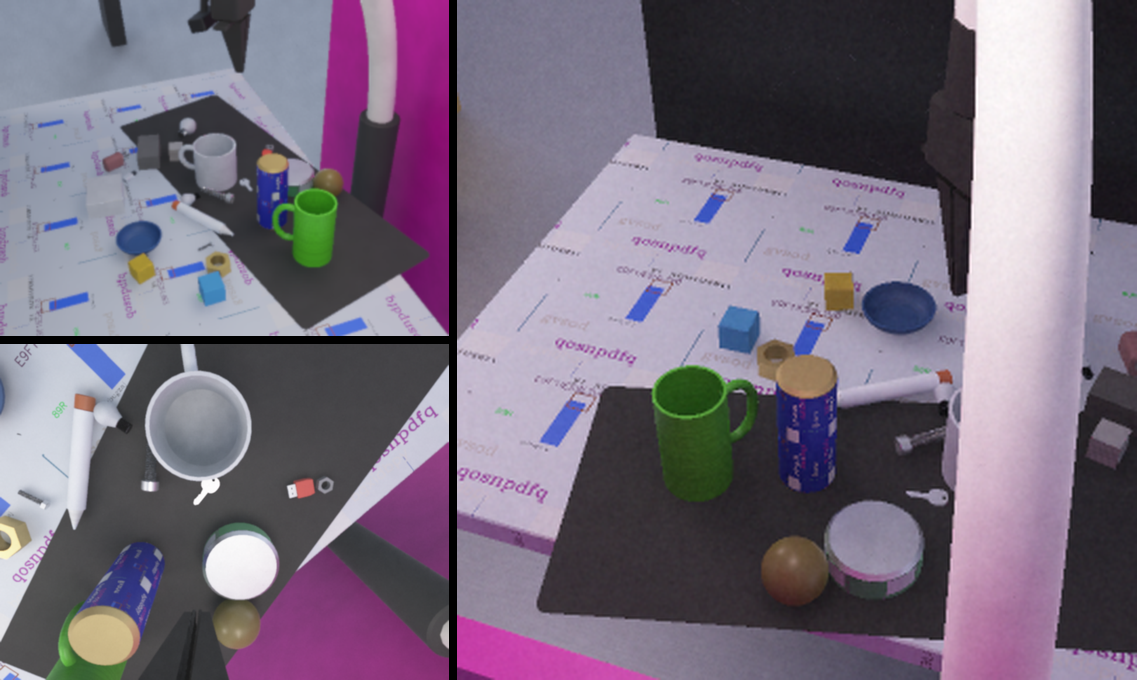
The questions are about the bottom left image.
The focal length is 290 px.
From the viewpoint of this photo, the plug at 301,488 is 31.6 centimeters away.
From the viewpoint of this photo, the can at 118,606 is 21.4 centimeters away.
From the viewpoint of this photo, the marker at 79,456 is 28.8 centimeters away.
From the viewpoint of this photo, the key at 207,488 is 31.8 centimeters away.
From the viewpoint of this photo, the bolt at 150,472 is 30.1 centimeters away.
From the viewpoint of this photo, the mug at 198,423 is 29.8 centimeters away.
